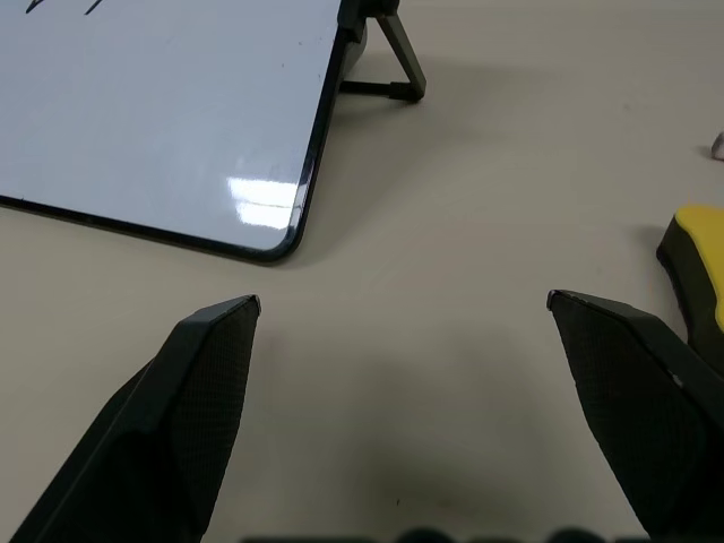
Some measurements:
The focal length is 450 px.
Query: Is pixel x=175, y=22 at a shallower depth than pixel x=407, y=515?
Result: No
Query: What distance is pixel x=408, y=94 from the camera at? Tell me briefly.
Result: Looks like 221 mm.
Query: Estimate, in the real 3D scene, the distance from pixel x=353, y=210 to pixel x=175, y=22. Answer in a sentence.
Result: I'd say 107 mm.
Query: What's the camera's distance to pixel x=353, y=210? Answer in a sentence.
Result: It's roughly 186 mm from the lens.
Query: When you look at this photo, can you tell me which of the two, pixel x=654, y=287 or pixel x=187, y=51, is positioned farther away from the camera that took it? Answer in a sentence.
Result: It would be pixel x=187, y=51.
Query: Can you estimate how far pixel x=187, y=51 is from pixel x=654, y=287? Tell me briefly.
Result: Approximately 199 mm.
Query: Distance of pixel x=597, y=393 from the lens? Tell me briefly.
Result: Approximately 83 mm.
